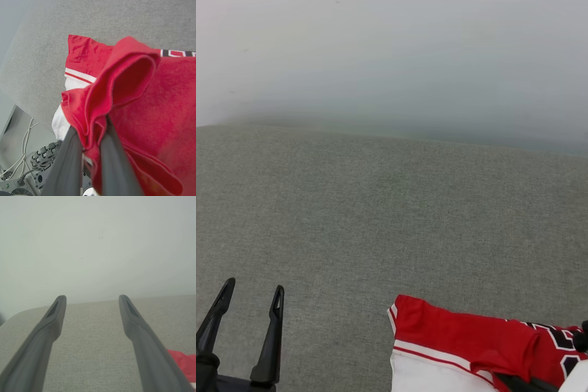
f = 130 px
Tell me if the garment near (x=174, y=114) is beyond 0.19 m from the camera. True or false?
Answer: False
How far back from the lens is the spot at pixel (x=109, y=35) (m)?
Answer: About 0.224 m.
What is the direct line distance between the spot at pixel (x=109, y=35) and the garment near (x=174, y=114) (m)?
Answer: ~0.160 m
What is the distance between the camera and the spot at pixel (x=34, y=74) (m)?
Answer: 0.327 m, roughly.
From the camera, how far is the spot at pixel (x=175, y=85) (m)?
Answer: 0.145 m, roughly.
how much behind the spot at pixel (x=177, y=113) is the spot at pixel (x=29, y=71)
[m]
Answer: It's 0.205 m farther away.
